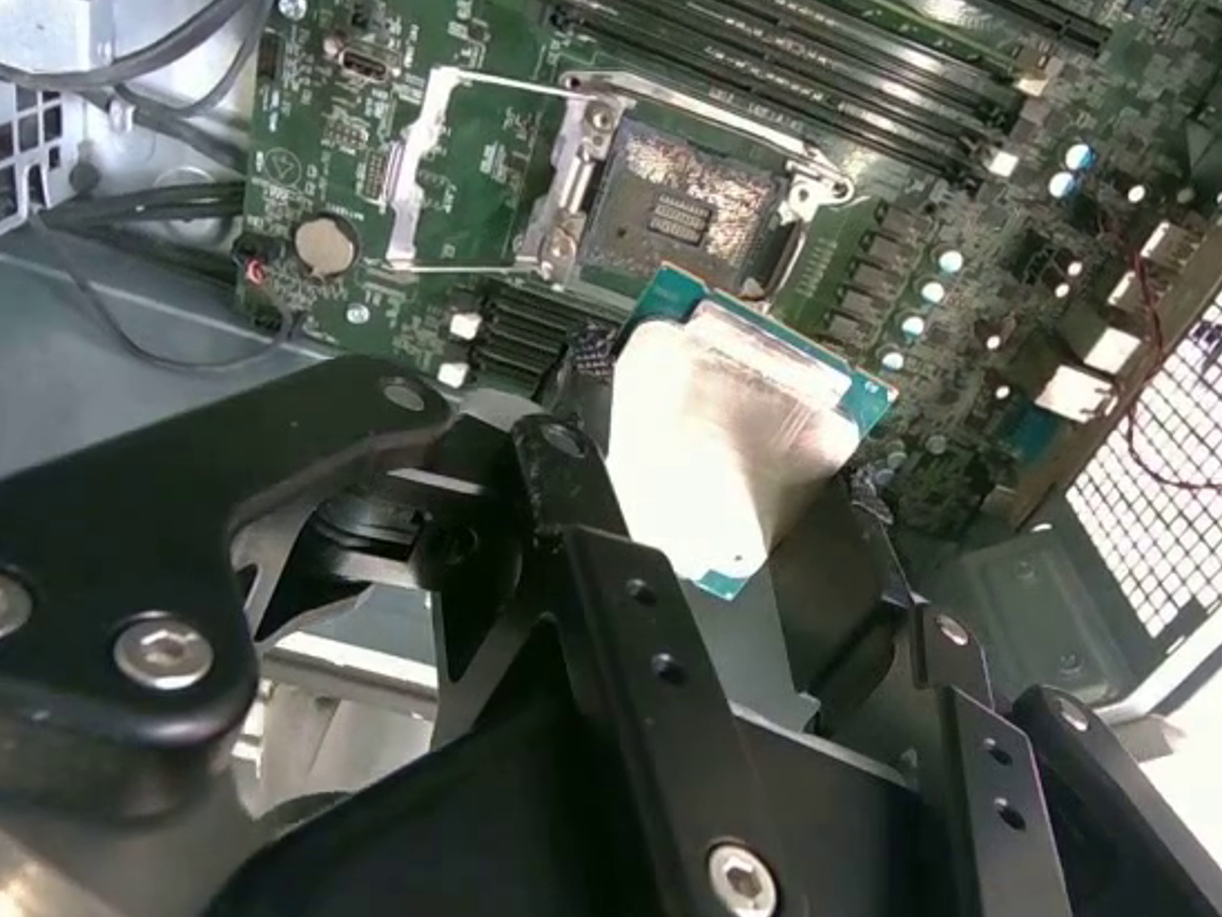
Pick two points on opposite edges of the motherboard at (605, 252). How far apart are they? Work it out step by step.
Actual span: about 31.6 cm
Endpoints: (244, 252), (1187, 252)
Span in the image = 1187 - 244 = 943 px
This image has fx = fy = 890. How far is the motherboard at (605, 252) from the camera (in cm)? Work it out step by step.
Distance from the camera = focal length * actual span / span in the image = 890 * 31.6 / 943 = 29.8 cm
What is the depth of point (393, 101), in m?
0.283
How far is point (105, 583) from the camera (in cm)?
6.4
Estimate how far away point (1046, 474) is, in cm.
33.2
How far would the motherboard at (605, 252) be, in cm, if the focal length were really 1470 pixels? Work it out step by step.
Distance from the camera = focal length * actual span / span in the image = 1470 * 31.6 / 943 = 49.3 cm
